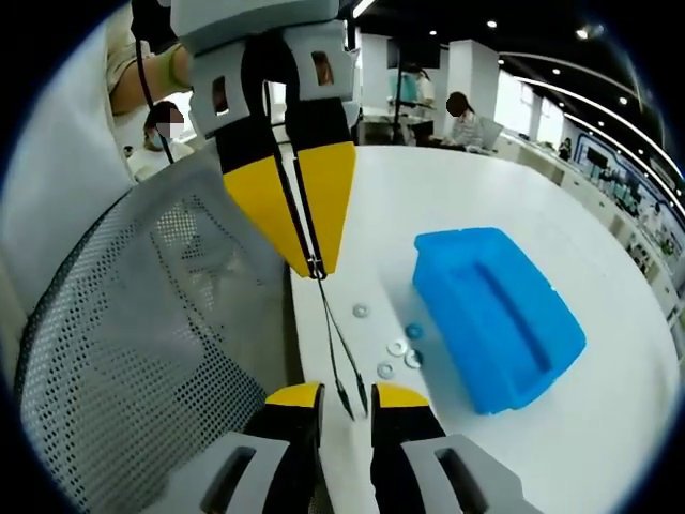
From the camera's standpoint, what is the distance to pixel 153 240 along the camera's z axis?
12.2 cm

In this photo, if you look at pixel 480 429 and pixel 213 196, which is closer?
pixel 480 429

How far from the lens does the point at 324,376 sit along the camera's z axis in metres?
0.161

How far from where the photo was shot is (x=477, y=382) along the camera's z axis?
0.432 ft

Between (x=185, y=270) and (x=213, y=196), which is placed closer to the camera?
(x=185, y=270)

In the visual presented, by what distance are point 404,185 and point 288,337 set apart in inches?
13.88

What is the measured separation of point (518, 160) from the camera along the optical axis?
1984 mm

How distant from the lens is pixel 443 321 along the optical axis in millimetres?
178

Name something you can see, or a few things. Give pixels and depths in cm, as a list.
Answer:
- blue container [498, 315]: 19.1 cm
- white table [428, 214]: 33.1 cm
- thin metal tweezers [331, 344]: 17.5 cm

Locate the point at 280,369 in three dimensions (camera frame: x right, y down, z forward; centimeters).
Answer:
(-5.8, 8.6, 18.6)

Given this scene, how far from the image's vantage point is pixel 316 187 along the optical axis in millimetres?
72

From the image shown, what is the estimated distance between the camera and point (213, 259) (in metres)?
0.179

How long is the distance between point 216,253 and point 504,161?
1.110 meters

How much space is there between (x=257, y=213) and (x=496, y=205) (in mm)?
476

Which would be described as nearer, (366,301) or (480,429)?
(480,429)

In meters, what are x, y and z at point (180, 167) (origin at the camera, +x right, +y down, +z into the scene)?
(-0.146, -0.095, 0.144)

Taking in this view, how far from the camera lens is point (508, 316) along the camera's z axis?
189 mm

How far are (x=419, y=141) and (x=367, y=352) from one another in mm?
2600
